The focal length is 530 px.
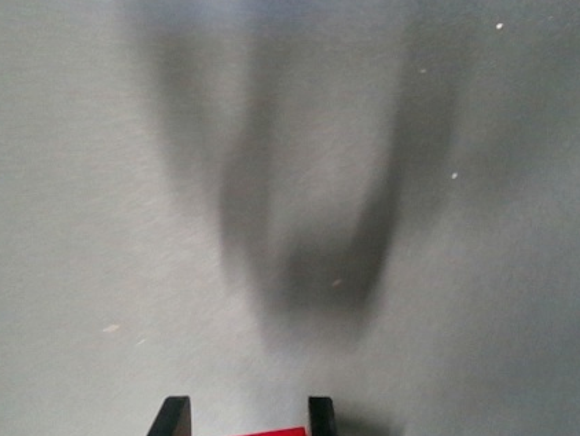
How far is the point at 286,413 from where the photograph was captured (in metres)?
0.21

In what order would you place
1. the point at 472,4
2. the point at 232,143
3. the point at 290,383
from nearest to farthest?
1. the point at 472,4
2. the point at 232,143
3. the point at 290,383

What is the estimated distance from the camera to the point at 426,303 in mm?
182

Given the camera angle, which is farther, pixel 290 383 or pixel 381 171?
pixel 290 383

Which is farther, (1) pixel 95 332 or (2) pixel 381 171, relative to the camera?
(1) pixel 95 332

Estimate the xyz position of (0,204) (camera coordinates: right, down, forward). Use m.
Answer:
(-0.092, -0.004, 0.166)

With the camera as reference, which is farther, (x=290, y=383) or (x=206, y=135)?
(x=290, y=383)

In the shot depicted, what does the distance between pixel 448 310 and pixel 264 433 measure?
0.08 metres

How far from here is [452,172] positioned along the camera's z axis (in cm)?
15.9

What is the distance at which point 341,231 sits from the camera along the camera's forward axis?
0.17 m

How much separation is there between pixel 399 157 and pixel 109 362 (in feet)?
0.43

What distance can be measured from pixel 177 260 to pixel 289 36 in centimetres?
8.0

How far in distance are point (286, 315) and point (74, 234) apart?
0.08 meters

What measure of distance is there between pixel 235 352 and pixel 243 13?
0.386ft

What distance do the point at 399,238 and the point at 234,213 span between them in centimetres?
5.3

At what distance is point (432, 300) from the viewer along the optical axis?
0.18 metres

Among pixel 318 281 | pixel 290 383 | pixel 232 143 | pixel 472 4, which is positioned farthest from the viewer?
pixel 290 383

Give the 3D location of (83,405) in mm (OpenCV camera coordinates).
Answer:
(-85, 77, 211)

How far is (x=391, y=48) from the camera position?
0.14m

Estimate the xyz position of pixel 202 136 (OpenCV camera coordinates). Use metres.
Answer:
(-0.025, -0.023, 0.155)

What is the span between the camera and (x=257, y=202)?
0.17 m

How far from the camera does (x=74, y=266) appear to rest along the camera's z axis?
17.8 cm

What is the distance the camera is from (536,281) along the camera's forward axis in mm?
176
